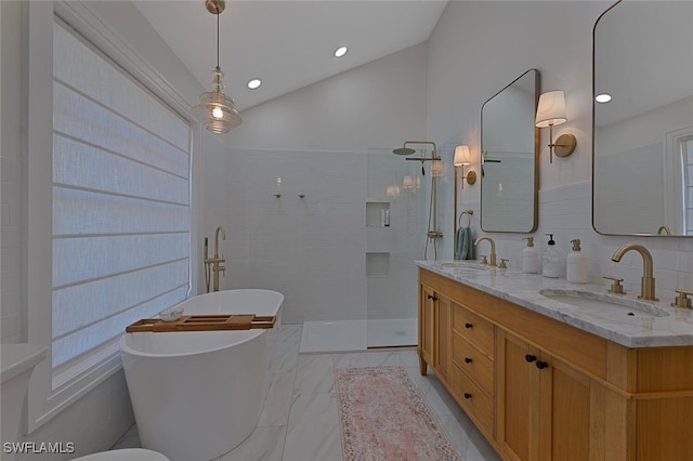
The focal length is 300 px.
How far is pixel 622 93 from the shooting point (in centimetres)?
139

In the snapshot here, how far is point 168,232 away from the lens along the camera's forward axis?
240 centimetres

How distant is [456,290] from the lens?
72.9 inches

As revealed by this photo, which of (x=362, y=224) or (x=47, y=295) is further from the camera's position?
(x=362, y=224)

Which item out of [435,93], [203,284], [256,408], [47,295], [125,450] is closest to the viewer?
[125,450]

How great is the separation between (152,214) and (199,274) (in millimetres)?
849

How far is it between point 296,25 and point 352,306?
305 centimetres

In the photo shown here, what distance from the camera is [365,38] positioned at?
318 cm

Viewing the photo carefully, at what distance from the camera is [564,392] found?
1055 mm

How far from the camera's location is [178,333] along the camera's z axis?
2004mm

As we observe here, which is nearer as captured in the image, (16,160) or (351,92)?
(16,160)

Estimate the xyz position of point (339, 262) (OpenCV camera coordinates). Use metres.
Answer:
(-0.09, 0.41, 3.84)

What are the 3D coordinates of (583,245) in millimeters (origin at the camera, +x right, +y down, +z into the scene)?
(1264, 78, 1597)

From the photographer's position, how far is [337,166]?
151 inches

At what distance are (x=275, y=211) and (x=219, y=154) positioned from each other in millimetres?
917

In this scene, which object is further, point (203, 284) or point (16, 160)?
point (203, 284)

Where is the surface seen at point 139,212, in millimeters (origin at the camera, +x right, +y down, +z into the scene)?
(-1405, -121, 2025)

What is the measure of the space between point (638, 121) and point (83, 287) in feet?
9.11

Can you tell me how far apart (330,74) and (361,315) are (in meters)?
3.05

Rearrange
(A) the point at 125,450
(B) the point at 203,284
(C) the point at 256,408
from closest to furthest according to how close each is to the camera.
(A) the point at 125,450 → (C) the point at 256,408 → (B) the point at 203,284

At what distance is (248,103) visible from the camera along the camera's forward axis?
3.55m

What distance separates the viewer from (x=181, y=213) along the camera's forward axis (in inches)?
103

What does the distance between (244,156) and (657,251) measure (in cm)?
370
